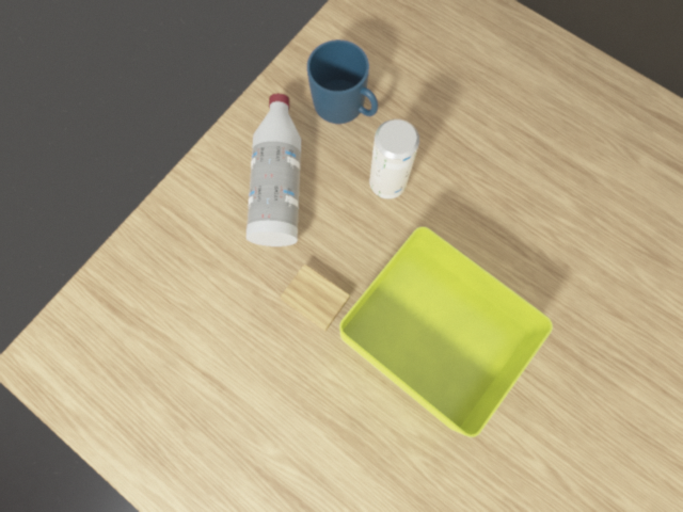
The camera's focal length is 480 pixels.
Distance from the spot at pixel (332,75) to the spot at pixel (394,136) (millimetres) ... 219 mm
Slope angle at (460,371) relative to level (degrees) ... 0 degrees
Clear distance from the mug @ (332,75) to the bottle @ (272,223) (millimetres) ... 31 mm
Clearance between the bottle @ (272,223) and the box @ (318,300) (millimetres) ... 32 mm
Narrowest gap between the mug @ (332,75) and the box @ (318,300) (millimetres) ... 222 mm
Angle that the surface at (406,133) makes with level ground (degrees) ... 0 degrees
